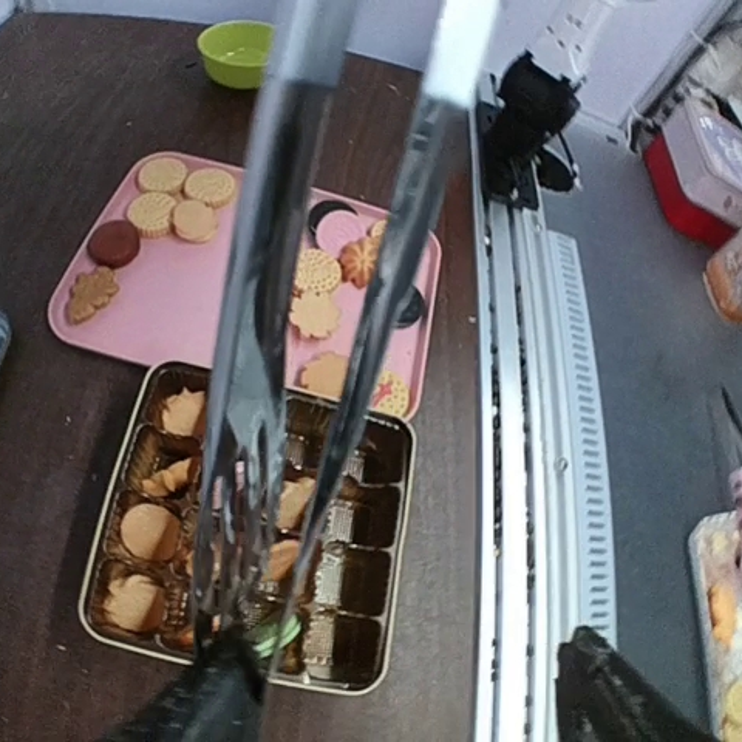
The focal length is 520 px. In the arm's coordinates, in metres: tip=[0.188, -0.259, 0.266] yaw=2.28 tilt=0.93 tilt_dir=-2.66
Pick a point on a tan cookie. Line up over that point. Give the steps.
Tan cookie: at (149, 212)
Going straight down, the gripper lands at: (303, 637)
Error right in the image ≈ -0.166 m
Error up in the image ≈ 0.321 m
Image right, in the arm's axes = (cos(yaw), sin(yaw)) = (cos(2.28), sin(2.28)) = (-0.651, 0.759)
Image up, in the arm's axes = (-sin(yaw), cos(yaw)) = (-0.759, -0.651)
Move = error right × image right + error up × image up = -0.166 × (-0.651, 0.759) + 0.321 × (-0.759, -0.651) = (-0.136, -0.335) m
Target = tip + move = (0.188, -0.259) + (-0.136, -0.335) = (0.052, -0.594) m
Length of the move = √((-0.136)² + (-0.335)²) = 0.362 m
Lined up before the move (within 0.02 m)? 0.362 ≥ 0.02, so no
